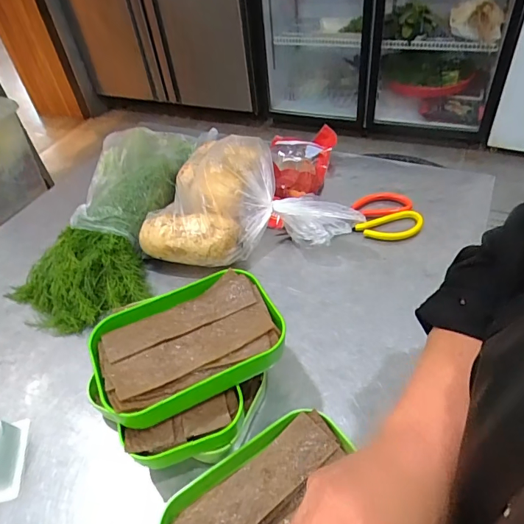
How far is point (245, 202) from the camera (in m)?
0.61
